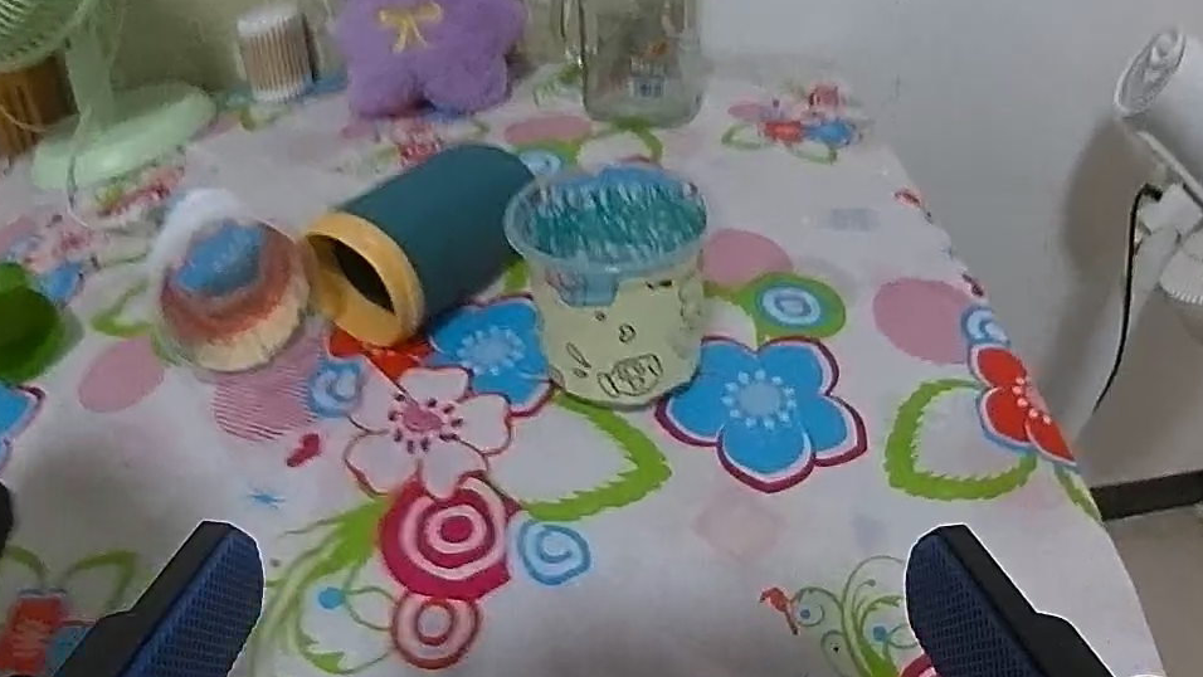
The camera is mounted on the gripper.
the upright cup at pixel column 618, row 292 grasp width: 0.061 meters
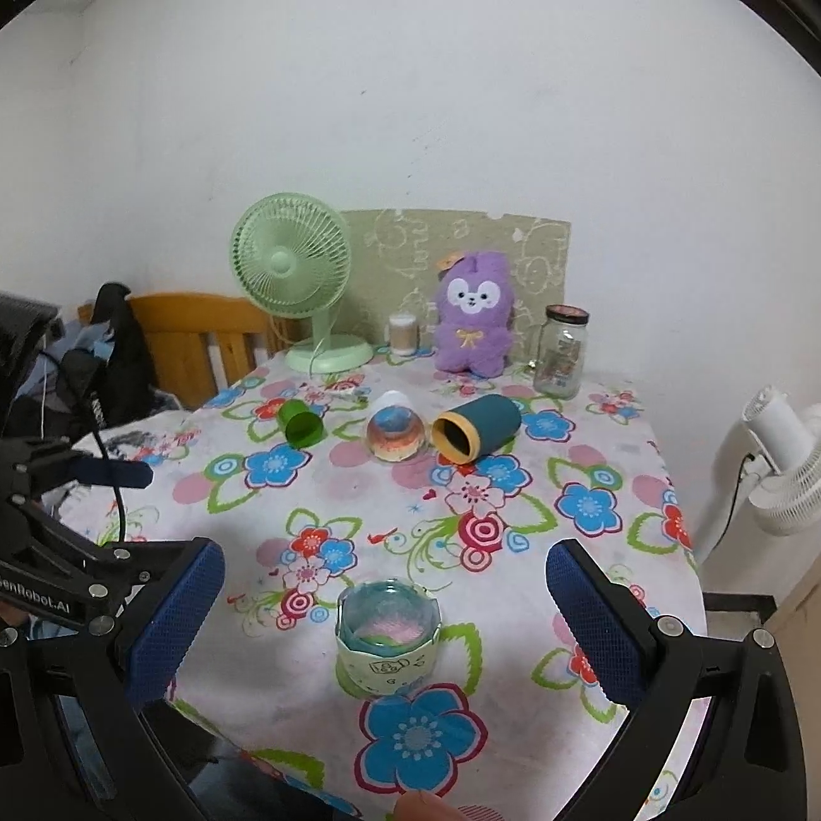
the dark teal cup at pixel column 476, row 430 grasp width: 0.068 meters
